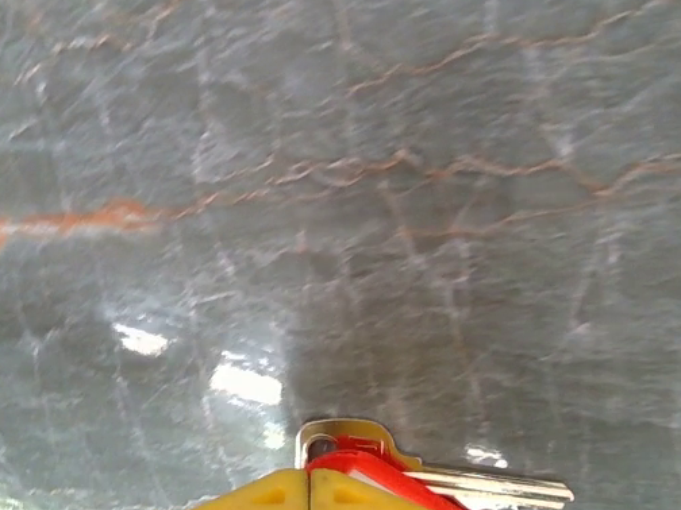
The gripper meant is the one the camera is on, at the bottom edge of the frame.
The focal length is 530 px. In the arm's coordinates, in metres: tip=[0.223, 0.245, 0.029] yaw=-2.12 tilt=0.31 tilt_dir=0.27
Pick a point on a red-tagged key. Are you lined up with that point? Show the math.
Red-tagged key: pixel (469, 485)
Going straight down, the gripper lands at: (329, 454)
Offset right in the image ≈ 0.028 m
Offset up in the image ≈ -0.004 m
Image right, in the arm's axes = (cos(yaw), sin(yaw)) = (cos(-2.12), sin(-2.12)) = (-0.522, -0.853)
Image up, in the arm's axes = (-sin(yaw), cos(yaw)) = (0.853, -0.522)
Move = offset right × image right + offset up × image up = 0.028 × (-0.522, -0.853) + (-0.004) × (0.853, -0.522) = (-0.018, -0.022) m
Goal = tip + move = (0.223, 0.245) + (-0.018, -0.022) = (0.205, 0.223) m
Length of the move = √((-0.018)² + (-0.022)²) = 0.028 m
Lined up (within 0.02 m)? 0.028 ≥ 0.02, so no
